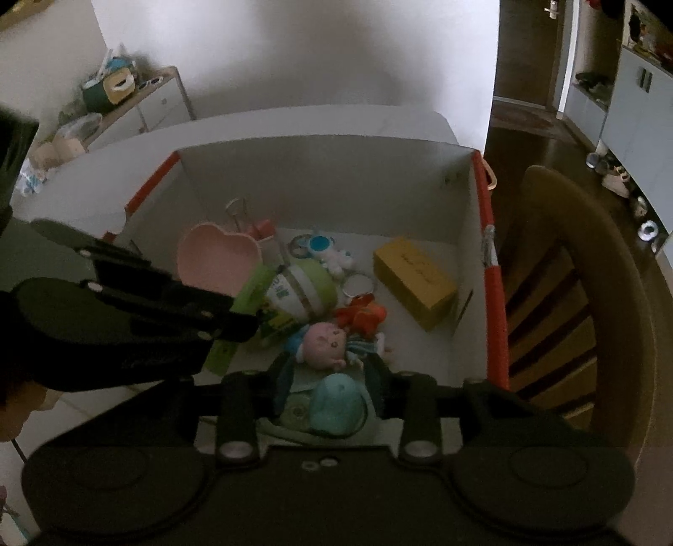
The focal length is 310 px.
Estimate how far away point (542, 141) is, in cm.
168.6
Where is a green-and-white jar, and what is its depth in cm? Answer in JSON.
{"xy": [303, 290], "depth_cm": 20.7}
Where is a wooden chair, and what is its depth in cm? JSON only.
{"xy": [568, 294], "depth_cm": 30.6}
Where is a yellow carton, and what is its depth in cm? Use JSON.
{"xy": [414, 282], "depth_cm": 21.3}
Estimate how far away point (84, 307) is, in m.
0.07
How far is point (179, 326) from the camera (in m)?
0.10
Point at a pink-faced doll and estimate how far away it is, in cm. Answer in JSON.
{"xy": [326, 345], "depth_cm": 18.9}
